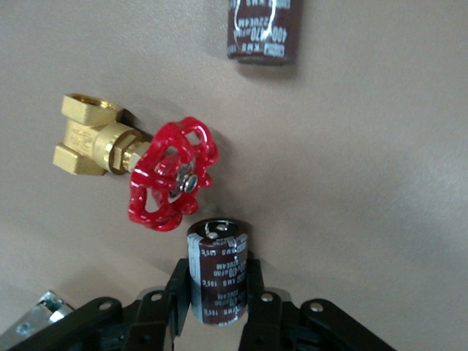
Operator: Does the width of the dark brown electrolytic capacitor @ column 218, row 289 exceed 1cm?
Robot: yes
Operator: How far is the red-handled brass valve @ column 172, row 183 from me, looking through this camera, in cm? Digits only.
Robot: 10.8
Operator: Depth reading at the dark brown electrolytic capacitor @ column 218, row 289, in cm? Digits only.
Robot: 13.4
